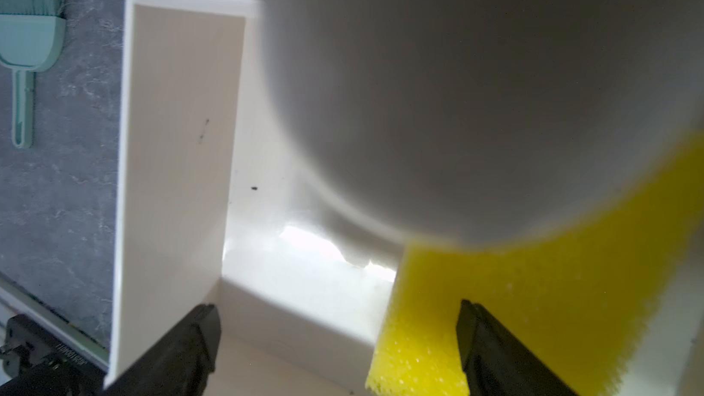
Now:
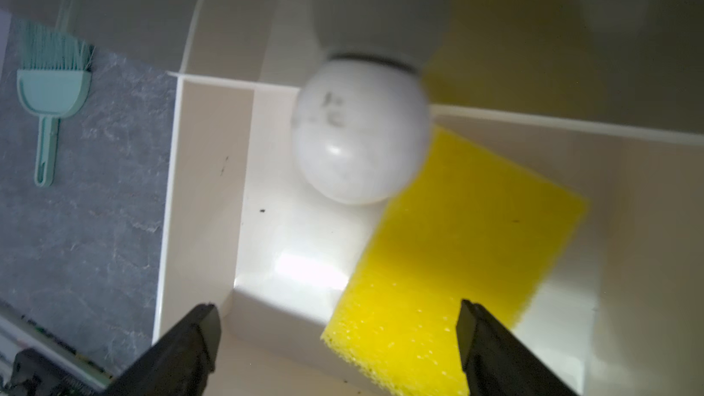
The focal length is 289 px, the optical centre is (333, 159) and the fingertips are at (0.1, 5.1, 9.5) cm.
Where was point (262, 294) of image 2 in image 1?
[256, 286]
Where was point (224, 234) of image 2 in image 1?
[207, 215]
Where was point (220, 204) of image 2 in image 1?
[201, 180]
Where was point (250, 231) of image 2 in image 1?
[240, 211]
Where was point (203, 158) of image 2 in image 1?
[171, 119]
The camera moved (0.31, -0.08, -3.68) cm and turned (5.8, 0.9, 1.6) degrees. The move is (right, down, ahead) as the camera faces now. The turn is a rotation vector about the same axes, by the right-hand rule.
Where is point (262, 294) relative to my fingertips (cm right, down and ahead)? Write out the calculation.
Same point in image 1: (256, 286)
Lens distortion: small
Without the rotation = (256, 286) rotated by (-5.8, -0.9, -1.6) degrees = (251, 326)
Disparity in y = 326 − 294 = 32 px
Pixels from centre = 326 − 159 = 167 px
Depth = (focal length × move down − pixels from centre × move ahead) / disparity = (289 × (-0.08) − 167 × (-3.68)) / 32 = (-23.12 − (-614.56)) / 32 = 591.44 / 32 = 18.5 cm
Right of the camera ≈ -4.6 cm
Down from the camera ≈ 8.1 cm
From the fingertips = (right, down, depth) − fingertips = (-4.6, 8.1, 18.5) − (0.1, 5.1, 9.5) = (-4.7, 3.0, 9.0) cm
Would closing now pinch that exact spot? no
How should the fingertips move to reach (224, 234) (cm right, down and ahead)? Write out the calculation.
Same point in image 1: (207, 215)
Lens distortion: small
Without the rotation = (207, 215) rotated by (-5.8, -0.9, -1.6) degrees = (200, 250)
Disparity in x = 200 − 224 = -24 px
Pixels from centre = 200 − 333 = -133 px
Depth = (focal length × move right − pixels from centre × move ahead) / disparity = (289 × 0.31 − (-133) × (-3.68)) / (-24) = (89.59 − 489.44) / (-24) = -399.85 / (-24) = 16.7 cm
Right of the camera ≈ -6.3 cm
Down from the camera ≈ 4.0 cm
From the fingertips = (right, down, depth) − fingertips = (-6.3, 4.0, 16.7) − (0.1, 5.1, 9.5) = (-6.4, -1.1, 7.2) cm
Would closing now pinch that exact spot? no
